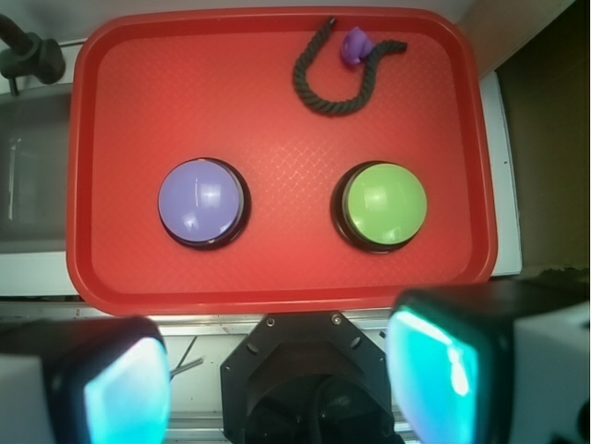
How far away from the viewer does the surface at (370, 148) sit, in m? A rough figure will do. It's 0.31 metres away.
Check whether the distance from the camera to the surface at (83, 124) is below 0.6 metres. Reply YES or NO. YES.
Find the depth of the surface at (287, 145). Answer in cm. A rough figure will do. Its depth is about 30 centimetres.
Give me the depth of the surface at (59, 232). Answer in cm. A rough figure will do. About 30 centimetres from the camera.
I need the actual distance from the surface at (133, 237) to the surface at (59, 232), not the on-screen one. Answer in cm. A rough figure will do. Estimated: 9 centimetres.
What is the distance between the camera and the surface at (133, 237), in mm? Depth: 291 millimetres.
